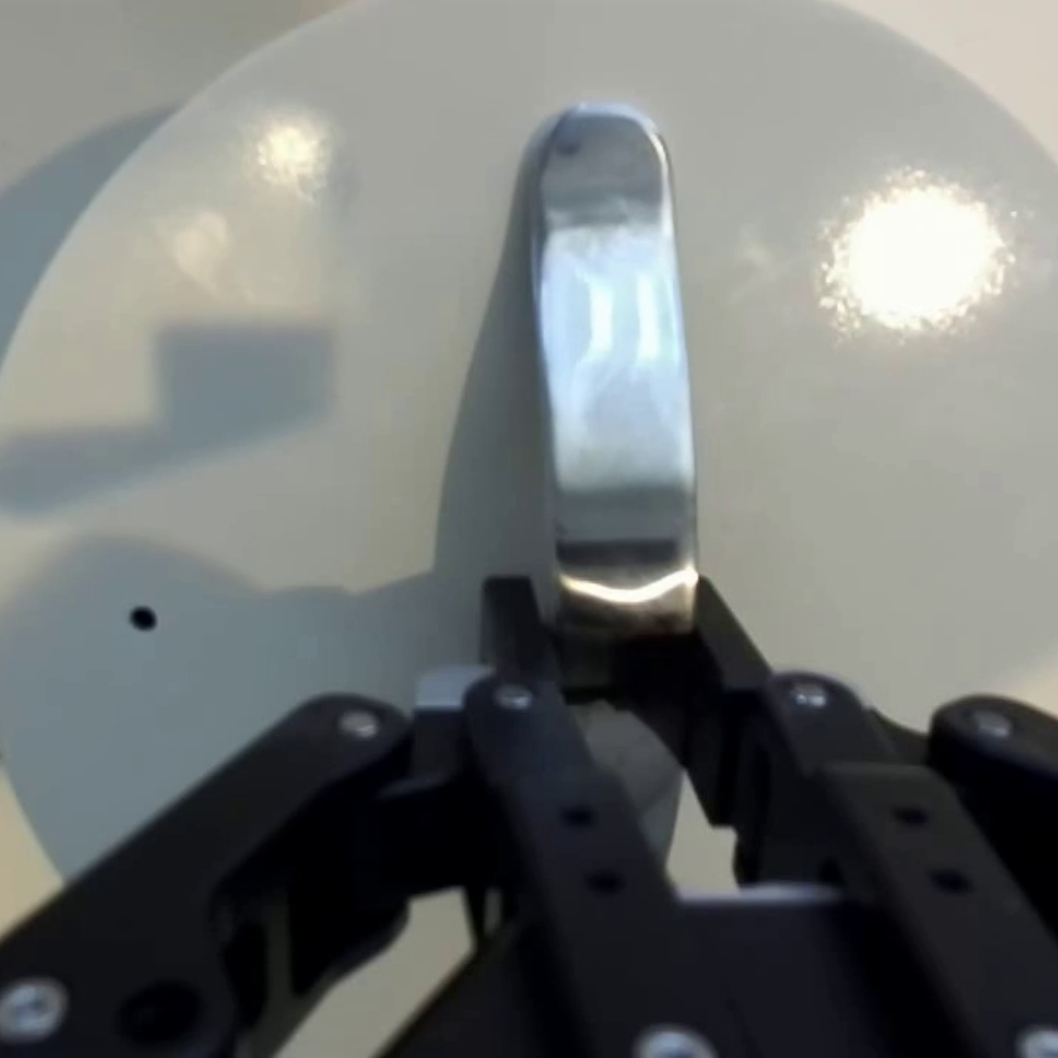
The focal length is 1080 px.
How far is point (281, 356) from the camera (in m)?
0.18
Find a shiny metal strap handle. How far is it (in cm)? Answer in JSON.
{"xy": [609, 313], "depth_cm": 15.8}
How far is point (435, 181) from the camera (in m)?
0.17
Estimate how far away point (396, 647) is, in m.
0.19
